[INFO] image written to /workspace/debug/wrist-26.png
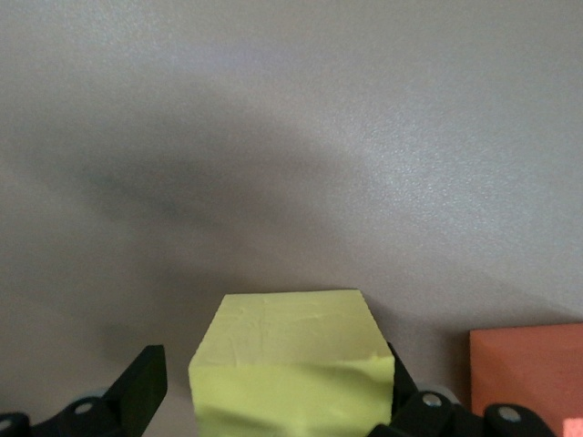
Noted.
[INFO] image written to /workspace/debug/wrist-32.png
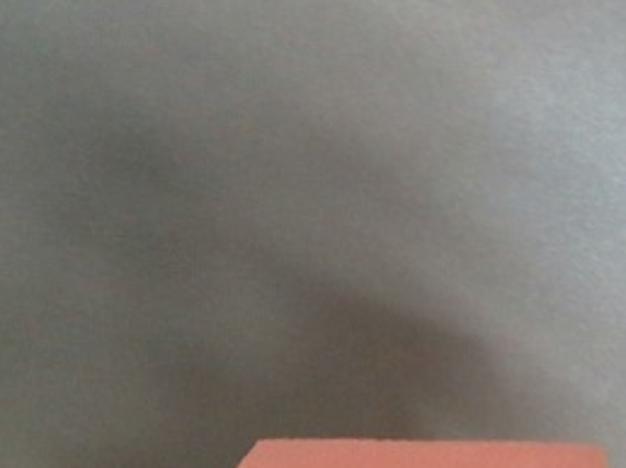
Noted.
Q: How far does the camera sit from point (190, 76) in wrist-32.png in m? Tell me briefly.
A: Close to 0.234 m.
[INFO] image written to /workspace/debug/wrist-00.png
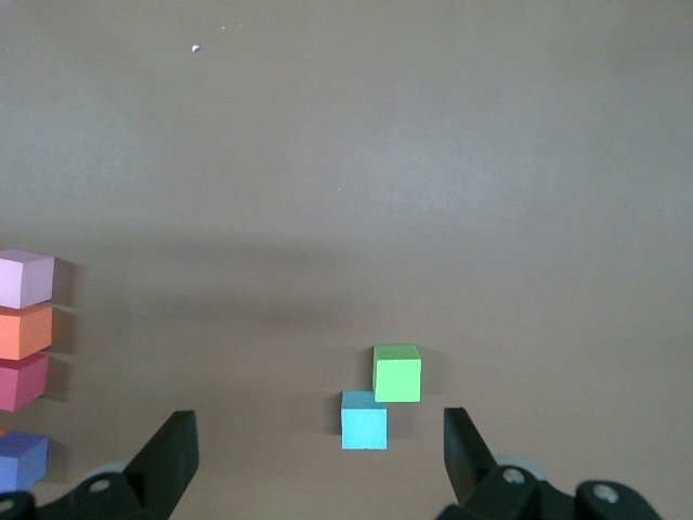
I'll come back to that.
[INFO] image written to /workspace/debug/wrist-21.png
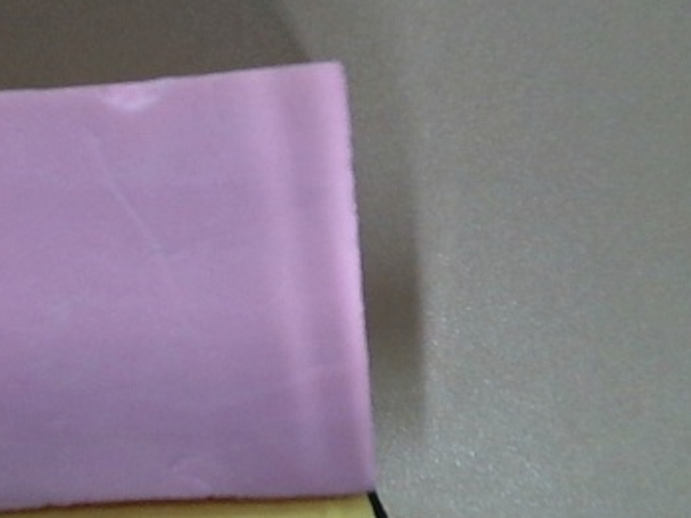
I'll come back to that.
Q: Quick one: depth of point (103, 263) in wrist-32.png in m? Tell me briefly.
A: The depth is 0.242 m.
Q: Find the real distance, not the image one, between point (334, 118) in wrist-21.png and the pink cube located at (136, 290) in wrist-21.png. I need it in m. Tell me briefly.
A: They're about 0.035 m apart.
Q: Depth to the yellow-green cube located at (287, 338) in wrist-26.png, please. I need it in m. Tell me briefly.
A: About 0.122 m from the camera.
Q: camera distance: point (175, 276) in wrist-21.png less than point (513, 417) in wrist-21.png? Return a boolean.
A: true
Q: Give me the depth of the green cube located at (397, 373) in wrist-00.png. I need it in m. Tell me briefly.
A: The green cube located at (397, 373) in wrist-00.png sits about 0.554 m away.
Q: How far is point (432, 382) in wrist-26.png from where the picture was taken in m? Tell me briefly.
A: I'd say 0.170 m.
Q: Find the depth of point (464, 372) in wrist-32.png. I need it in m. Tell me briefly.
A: Around 0.228 m.
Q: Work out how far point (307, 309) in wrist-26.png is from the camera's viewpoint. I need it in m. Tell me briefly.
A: Around 0.143 m.
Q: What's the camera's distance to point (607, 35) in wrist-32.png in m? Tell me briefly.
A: About 0.215 m from the camera.
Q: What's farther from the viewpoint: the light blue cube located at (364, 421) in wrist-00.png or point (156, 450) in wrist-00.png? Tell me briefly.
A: The light blue cube located at (364, 421) in wrist-00.png is further.
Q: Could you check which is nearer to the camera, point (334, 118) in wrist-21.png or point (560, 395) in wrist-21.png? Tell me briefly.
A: Point (334, 118) in wrist-21.png, by the look of it.
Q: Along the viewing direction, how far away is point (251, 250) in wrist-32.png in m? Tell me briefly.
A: About 0.235 m from the camera.
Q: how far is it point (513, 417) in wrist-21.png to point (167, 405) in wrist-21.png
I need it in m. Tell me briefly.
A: I get 0.093 m.
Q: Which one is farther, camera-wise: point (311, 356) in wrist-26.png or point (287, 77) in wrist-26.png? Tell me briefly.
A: That's point (287, 77) in wrist-26.png.
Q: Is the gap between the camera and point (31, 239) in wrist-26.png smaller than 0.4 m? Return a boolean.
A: true
